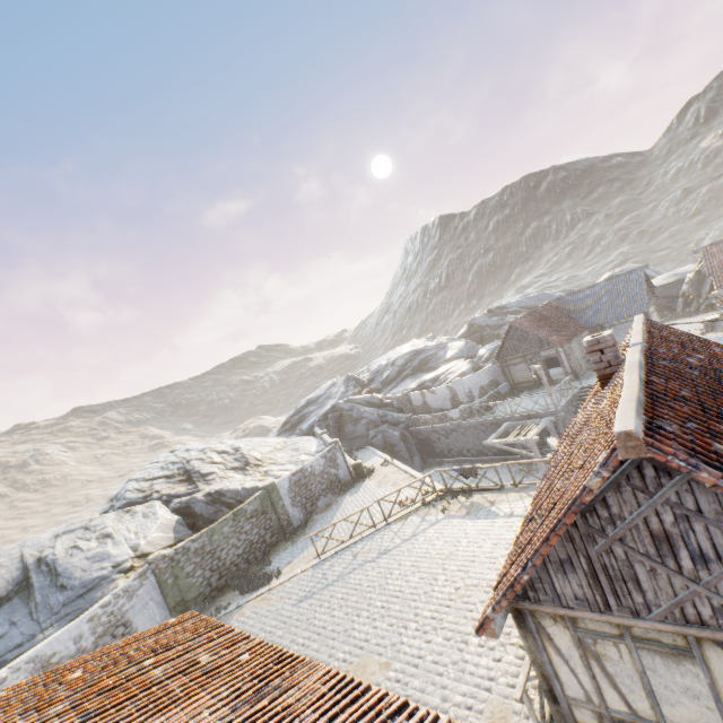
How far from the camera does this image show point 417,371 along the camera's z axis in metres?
44.4

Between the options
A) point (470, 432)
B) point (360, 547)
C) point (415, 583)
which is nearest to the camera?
point (415, 583)

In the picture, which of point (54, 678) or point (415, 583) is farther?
point (415, 583)

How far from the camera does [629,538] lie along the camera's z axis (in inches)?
189

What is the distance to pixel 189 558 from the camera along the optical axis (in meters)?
17.0

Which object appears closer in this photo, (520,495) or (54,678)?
(54,678)

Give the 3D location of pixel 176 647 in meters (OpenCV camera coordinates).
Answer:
(-4.17, 6.46, 8.16)

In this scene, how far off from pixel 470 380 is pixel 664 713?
25723 millimetres

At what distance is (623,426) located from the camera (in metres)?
4.00

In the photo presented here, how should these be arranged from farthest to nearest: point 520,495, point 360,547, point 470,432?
point 470,432, point 360,547, point 520,495

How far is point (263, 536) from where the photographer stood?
1983 cm

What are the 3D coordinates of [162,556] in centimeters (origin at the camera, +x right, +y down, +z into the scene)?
(-895, 874, 1622)

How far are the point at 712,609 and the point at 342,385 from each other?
3871cm

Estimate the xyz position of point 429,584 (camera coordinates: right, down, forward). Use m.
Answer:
(2.29, 7.47, 12.10)

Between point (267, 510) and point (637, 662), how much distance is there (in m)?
18.1

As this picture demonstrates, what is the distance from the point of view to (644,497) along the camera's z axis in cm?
457

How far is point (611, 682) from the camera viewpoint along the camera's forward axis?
5738 mm

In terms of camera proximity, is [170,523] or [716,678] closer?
[716,678]

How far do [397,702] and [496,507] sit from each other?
11121 mm

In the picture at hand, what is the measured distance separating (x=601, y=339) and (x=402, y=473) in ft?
57.2

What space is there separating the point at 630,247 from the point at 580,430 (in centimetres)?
8352

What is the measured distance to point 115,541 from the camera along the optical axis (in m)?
17.7

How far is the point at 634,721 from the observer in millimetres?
5648
